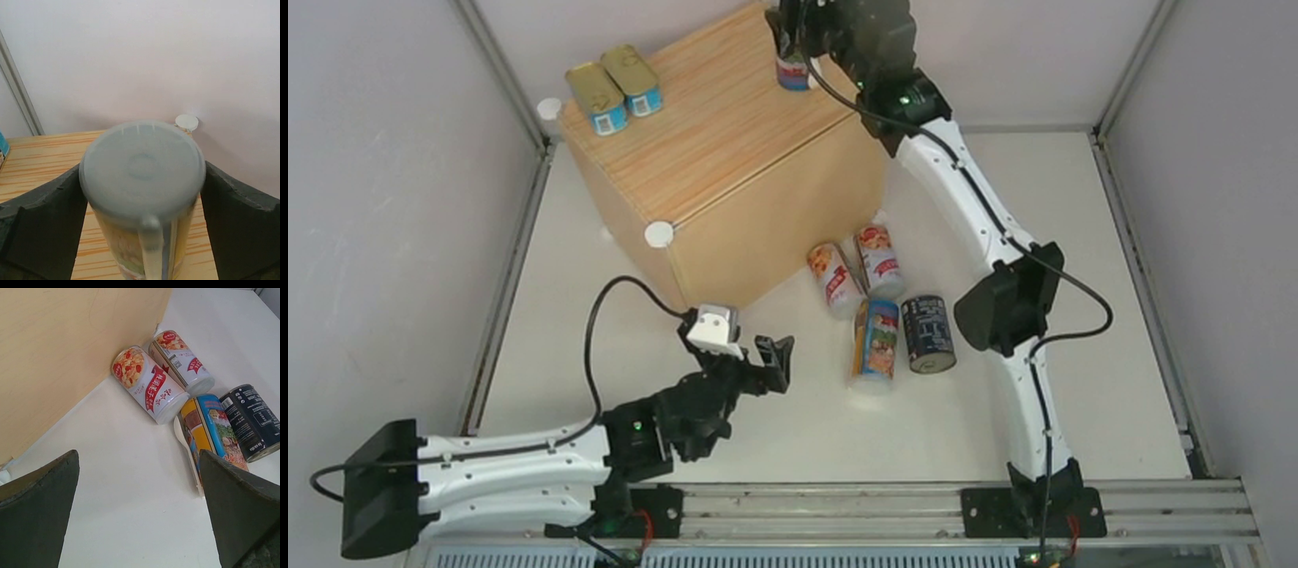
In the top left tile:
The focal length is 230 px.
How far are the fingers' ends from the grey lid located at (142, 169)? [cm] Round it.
approx. 4 cm
